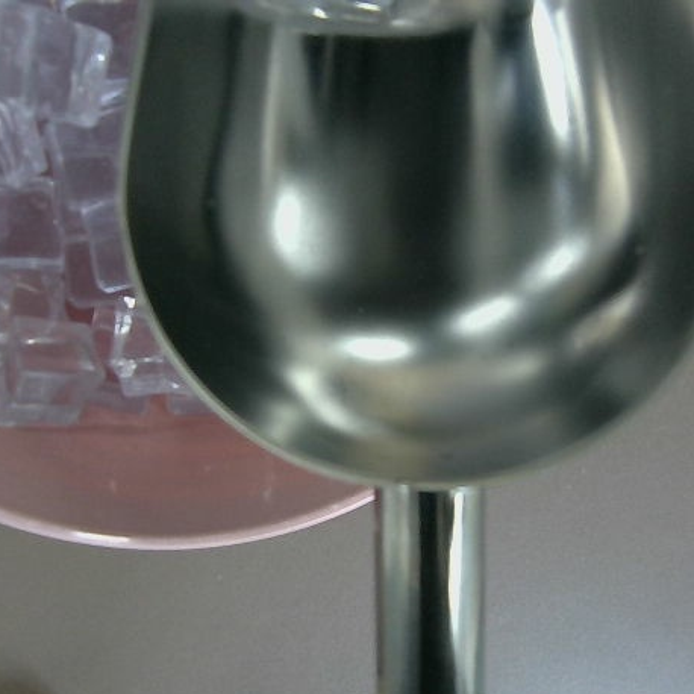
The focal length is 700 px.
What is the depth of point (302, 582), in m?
0.280
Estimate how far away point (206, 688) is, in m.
0.284
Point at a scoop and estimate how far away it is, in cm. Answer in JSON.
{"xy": [428, 253], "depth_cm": 14.0}
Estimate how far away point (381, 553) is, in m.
0.104
